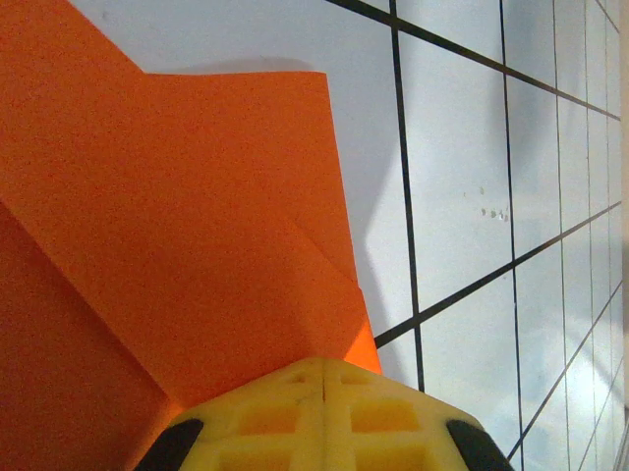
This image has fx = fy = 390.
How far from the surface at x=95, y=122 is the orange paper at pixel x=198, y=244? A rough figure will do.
Approx. 1 in
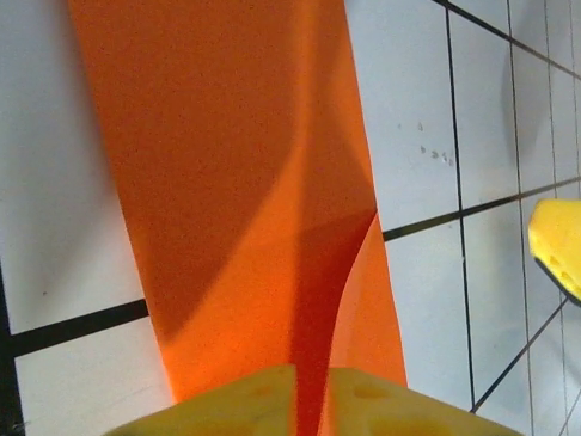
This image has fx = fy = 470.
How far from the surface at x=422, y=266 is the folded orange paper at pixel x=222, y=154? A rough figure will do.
Approx. 4 in
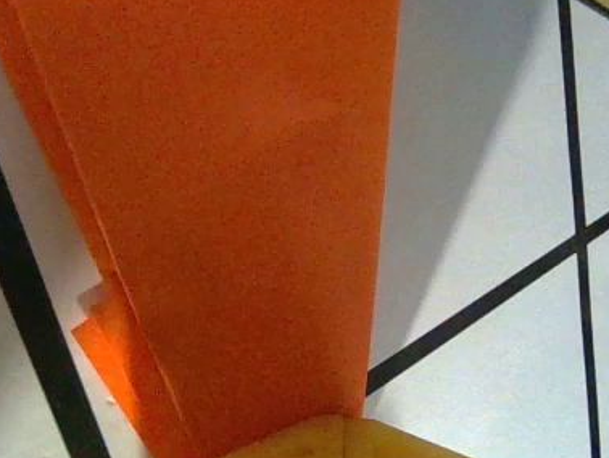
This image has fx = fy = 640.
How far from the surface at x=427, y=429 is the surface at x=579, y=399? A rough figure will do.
Approx. 2 in
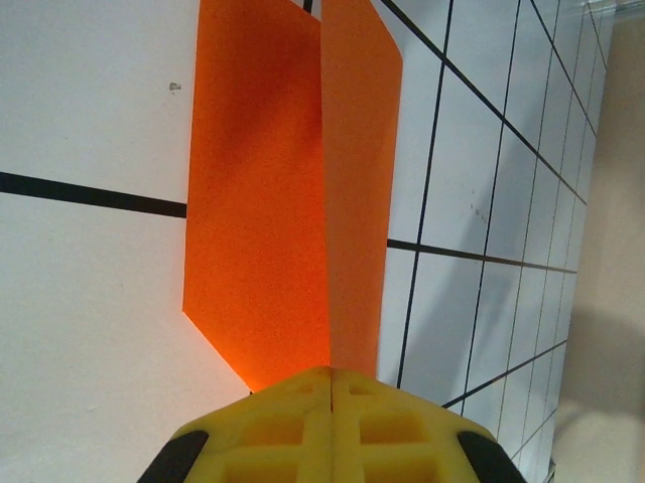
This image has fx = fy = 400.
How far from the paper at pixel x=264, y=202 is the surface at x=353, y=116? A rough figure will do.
Approx. 2 in
